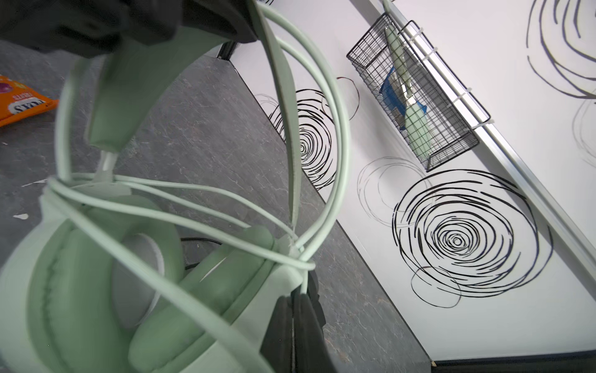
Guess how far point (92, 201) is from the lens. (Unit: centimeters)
~12.1 cm
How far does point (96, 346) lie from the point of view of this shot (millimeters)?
~113 mm
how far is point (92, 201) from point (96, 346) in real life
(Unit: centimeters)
~7.4 cm
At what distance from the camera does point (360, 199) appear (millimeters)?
~659 mm
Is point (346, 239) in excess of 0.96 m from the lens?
No
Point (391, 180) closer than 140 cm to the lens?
Yes
